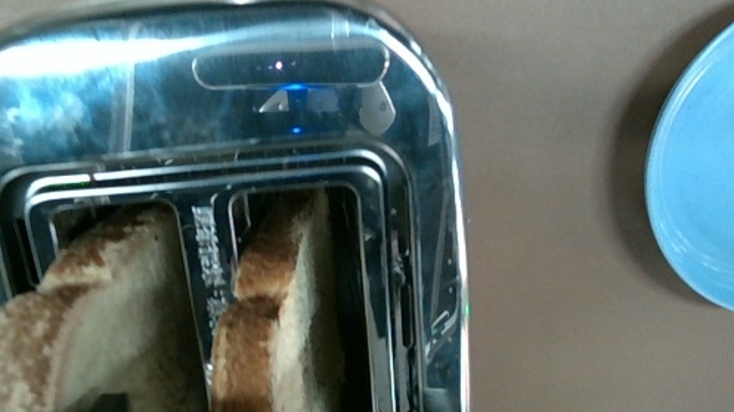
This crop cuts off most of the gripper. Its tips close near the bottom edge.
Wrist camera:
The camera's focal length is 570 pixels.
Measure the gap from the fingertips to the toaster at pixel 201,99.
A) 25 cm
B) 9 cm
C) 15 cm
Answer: B
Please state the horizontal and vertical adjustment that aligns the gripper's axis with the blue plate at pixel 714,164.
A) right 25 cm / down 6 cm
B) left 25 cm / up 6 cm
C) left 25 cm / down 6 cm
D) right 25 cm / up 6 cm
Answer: D
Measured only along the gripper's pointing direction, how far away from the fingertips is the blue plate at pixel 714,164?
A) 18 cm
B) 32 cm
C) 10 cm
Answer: A
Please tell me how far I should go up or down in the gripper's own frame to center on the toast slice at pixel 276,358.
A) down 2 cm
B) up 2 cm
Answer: B
